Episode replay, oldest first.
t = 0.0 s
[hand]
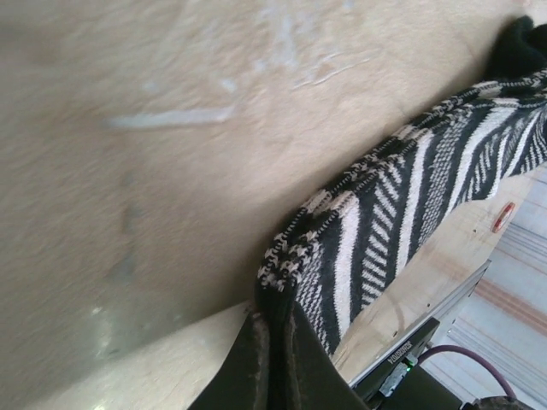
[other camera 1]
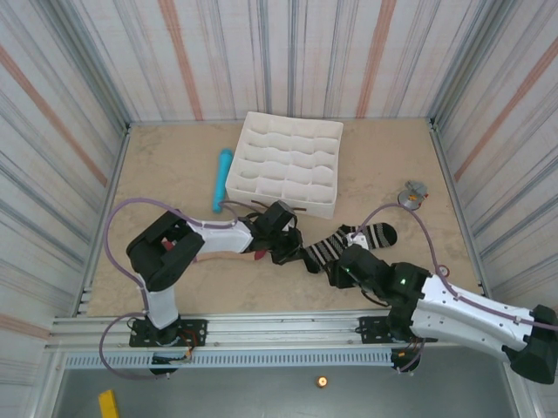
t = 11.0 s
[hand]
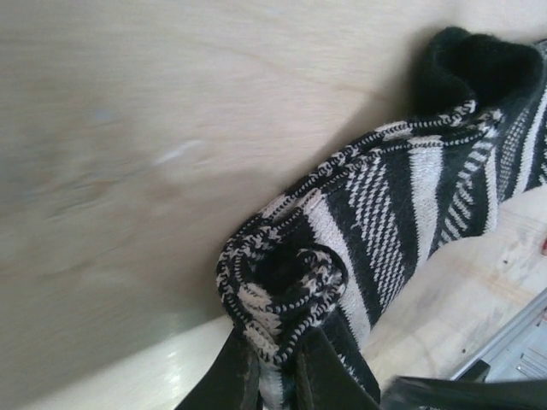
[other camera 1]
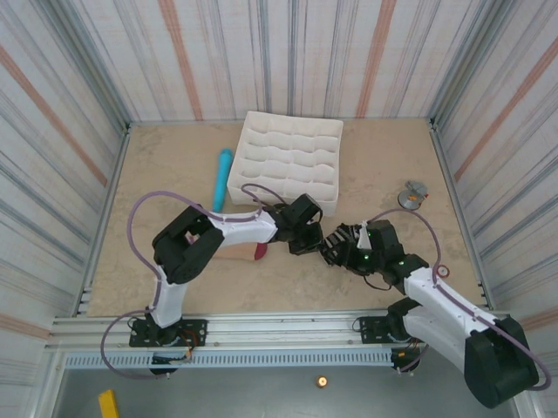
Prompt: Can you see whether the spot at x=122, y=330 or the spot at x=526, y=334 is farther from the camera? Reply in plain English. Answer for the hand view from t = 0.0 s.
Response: Of the spot at x=122, y=330 and the spot at x=526, y=334, the more distant from the viewpoint is the spot at x=526, y=334.

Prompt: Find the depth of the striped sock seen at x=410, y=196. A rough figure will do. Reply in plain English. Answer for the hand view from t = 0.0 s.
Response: The distance from the camera to the striped sock seen at x=410, y=196 is 126 millimeters.

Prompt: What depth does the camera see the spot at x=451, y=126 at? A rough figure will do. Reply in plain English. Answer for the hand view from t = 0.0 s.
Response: In camera coordinates, the spot at x=451, y=126 has a depth of 120 millimeters.

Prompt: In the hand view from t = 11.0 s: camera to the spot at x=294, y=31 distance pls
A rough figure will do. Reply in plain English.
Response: The distance from the camera to the spot at x=294, y=31 is 80 millimeters.

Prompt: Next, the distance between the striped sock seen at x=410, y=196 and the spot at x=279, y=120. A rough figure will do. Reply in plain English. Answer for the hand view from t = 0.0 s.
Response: The actual distance between the striped sock seen at x=410, y=196 and the spot at x=279, y=120 is close to 73 millimeters.

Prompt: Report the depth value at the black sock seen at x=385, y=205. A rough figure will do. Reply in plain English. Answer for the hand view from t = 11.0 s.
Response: The depth at the black sock seen at x=385, y=205 is 107 millimeters.

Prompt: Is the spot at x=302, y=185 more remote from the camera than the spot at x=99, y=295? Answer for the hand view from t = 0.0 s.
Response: Yep.

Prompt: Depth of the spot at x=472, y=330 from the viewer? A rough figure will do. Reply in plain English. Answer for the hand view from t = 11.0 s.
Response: The z-distance from the camera to the spot at x=472, y=330 is 278 millimeters.

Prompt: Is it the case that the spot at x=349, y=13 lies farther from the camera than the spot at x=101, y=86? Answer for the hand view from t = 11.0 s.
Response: Yep.

